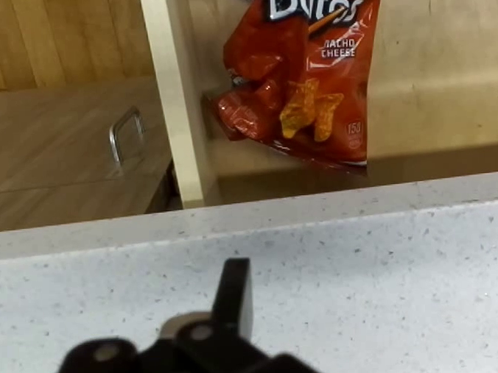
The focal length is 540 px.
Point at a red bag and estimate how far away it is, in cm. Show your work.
Pixel: (298, 46)
Opposite edges: (225, 45), (370, 64)
Span in pixels = √((370 − 225)² + (64 − 45)²) = 146 px
Actual span ≈ 9.4 cm
Distance = focal length × actual span / span in pixels = 540 × 9.4 / 146 = 34.8 cm
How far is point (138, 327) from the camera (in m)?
0.268
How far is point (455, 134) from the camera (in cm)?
40.4
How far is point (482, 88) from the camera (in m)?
0.391
